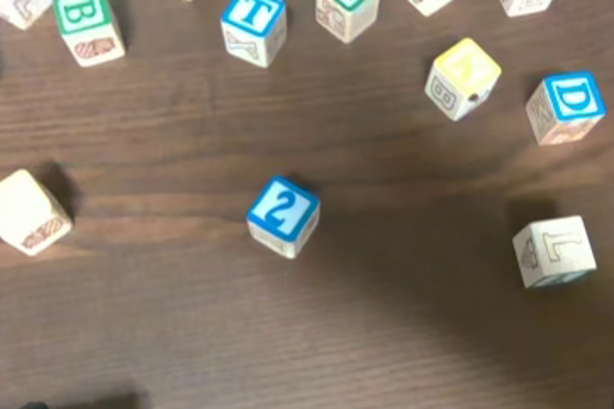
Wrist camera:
Measure the width of the pale-sided cube at pixel <557, 258> from the image. Answer: 3.8 centimeters
Guess how far the pale-sided cube at pixel <557, 258> is from the lens. Answer: 29.0 centimeters
How much distance lies between the pale-sided cube at pixel <557, 258> and the yellow-faced cube at pixel <465, 72>, point to point? Answer: 12.1 centimeters
